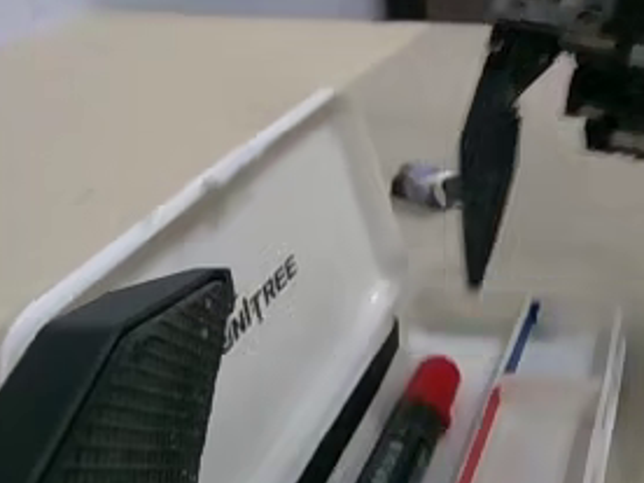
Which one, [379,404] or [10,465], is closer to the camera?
[10,465]

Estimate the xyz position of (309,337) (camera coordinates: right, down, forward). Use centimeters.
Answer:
(-0.3, 3.1, 30.7)

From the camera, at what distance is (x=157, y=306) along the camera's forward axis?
3.52 inches

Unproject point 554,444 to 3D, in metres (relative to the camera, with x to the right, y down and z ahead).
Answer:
(0.077, 0.068, 0.298)

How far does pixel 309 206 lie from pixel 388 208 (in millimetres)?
46

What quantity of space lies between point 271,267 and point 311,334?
33mm

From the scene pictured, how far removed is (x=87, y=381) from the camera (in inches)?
2.89

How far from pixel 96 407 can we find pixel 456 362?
0.275 metres

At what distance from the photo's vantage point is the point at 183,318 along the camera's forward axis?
0.092 meters

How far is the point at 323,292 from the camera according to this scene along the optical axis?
31.6cm

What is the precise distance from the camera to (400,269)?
357mm

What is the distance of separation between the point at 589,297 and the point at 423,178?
0.433 feet

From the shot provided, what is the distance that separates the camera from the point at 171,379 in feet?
0.292

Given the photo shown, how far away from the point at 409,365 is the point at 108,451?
0.289 m

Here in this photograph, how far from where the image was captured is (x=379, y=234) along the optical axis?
1.137 ft

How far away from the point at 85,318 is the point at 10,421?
0.050 feet

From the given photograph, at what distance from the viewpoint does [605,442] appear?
29.6 cm

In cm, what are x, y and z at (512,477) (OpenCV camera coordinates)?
(6.1, 7.6, 28.9)

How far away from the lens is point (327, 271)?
31.9cm
